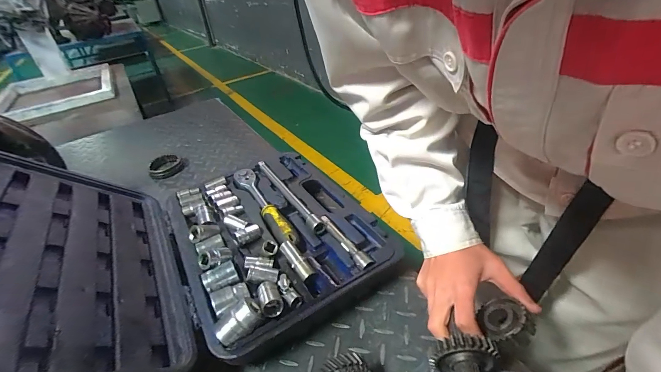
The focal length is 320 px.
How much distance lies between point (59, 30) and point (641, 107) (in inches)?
101.08

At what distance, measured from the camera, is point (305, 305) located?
0.377m

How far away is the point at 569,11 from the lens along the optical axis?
15.6 centimetres

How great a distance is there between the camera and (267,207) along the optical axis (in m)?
0.524

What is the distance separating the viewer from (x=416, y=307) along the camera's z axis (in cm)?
41.1

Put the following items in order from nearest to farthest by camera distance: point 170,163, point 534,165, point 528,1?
point 528,1
point 534,165
point 170,163

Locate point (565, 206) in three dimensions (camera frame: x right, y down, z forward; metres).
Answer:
(0.270, 0.023, 0.365)

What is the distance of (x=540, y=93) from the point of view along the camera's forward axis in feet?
0.617

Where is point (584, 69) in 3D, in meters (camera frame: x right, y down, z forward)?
(0.132, -0.060, 0.165)

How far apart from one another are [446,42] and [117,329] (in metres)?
0.407

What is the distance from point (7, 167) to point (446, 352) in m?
0.601

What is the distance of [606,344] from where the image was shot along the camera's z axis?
41.8 cm

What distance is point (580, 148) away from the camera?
0.200 m

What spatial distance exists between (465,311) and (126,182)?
74.4 cm

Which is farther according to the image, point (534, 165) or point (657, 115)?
point (534, 165)

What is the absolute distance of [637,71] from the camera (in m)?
0.147

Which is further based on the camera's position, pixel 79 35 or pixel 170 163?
pixel 79 35

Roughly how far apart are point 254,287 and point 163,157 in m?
0.480

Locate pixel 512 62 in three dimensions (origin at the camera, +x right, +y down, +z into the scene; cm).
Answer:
(10.6, -7.2, 18.5)

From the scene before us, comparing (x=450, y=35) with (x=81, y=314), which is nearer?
(x=450, y=35)

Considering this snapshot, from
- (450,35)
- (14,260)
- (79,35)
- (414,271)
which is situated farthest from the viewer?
(79,35)

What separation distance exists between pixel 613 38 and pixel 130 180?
0.852 m

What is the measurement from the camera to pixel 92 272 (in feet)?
1.205
